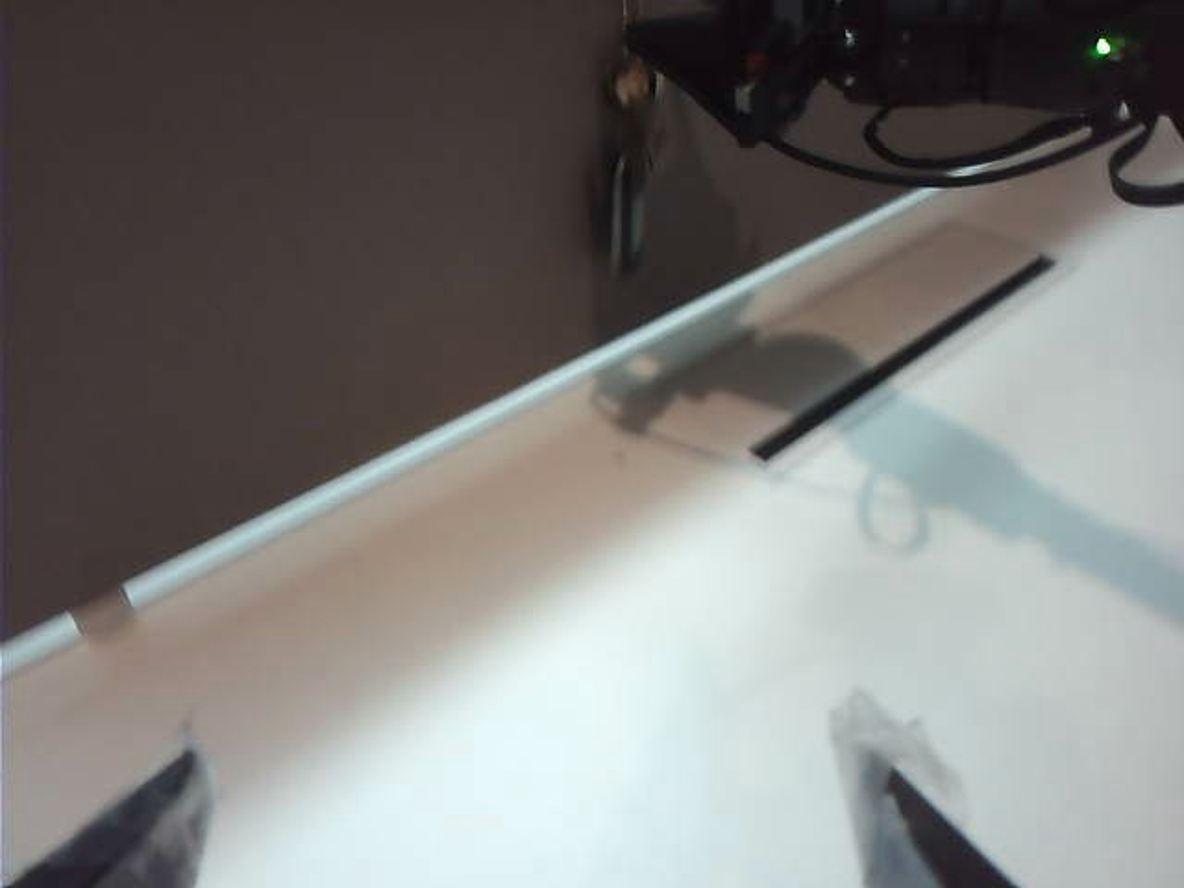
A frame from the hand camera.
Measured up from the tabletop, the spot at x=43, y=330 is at 6.2 in.
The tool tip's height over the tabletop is 9.1 in.
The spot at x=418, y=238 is 5.5 in above the tabletop.
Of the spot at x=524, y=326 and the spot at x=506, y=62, the spot at x=524, y=326 is lower.
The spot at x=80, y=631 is 0.0 in above the tabletop.
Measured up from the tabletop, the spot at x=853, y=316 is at 0.0 in.
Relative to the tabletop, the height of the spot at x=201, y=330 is 5.3 in.
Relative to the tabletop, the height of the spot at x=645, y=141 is 5.9 in.
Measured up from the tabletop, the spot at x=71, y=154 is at 8.4 in.
